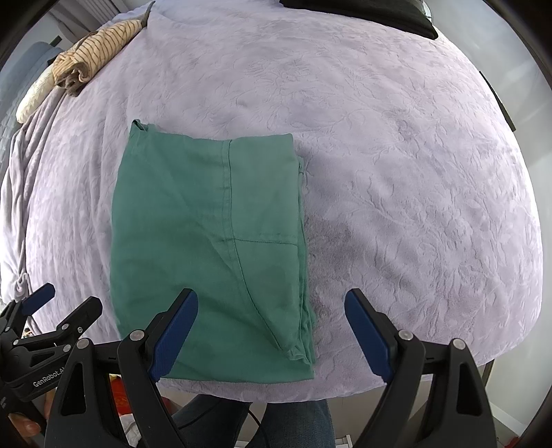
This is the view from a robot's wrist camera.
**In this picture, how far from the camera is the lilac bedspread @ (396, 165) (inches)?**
8.6 in

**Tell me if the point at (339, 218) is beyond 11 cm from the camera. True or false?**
true

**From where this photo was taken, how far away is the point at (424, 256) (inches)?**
7.5 in

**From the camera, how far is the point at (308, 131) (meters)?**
0.245 m

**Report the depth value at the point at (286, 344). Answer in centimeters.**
16.9 cm

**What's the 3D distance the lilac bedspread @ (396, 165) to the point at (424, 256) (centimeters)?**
11.6 cm

